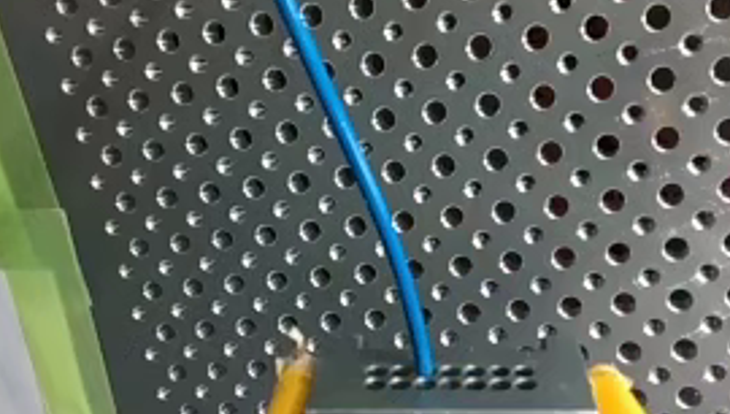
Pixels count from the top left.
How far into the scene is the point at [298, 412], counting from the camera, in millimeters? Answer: 116 mm
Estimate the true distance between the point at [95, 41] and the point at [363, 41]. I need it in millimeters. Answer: 111 mm
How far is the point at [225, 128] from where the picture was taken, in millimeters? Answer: 332 mm
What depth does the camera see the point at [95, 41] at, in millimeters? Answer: 340 mm
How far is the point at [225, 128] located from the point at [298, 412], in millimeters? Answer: 229 mm
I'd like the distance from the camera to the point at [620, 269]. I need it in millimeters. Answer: 295 mm
